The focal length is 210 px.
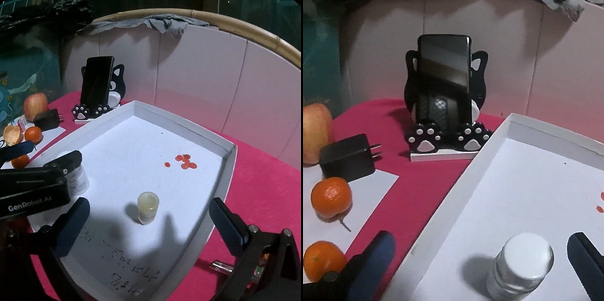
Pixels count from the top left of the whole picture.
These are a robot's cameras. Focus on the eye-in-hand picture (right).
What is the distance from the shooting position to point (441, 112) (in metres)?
0.26

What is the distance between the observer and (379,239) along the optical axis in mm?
96

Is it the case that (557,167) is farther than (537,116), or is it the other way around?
(537,116)

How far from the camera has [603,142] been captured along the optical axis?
0.32 metres

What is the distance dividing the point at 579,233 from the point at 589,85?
292mm

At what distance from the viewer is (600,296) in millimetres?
53

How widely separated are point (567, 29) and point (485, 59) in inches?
5.59

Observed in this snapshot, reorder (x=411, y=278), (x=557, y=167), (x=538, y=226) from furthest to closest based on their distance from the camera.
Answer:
(x=557, y=167), (x=538, y=226), (x=411, y=278)

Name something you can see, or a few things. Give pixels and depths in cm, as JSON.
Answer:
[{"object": "white tray", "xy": [450, 193], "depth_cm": 16.5}, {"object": "white-capped jar", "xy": [522, 267], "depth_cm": 9.3}, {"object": "cat stand", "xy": [445, 99], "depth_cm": 26.3}, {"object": "black charger", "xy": [349, 157], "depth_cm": 21.4}, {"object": "apple", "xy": [308, 133], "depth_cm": 22.3}]

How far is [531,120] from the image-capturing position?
28.1 centimetres

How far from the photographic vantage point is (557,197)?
21.3 centimetres

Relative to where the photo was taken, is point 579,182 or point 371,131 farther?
point 371,131

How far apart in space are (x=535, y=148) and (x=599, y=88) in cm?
15.9

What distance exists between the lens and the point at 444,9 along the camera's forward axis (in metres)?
0.29

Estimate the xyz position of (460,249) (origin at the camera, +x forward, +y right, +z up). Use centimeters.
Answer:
(16.4, 0.4, -8.4)

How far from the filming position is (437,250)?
6.32 inches

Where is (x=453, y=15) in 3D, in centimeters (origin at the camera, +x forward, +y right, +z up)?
(29.6, -0.7, 22.7)

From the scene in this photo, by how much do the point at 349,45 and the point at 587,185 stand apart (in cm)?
51.6
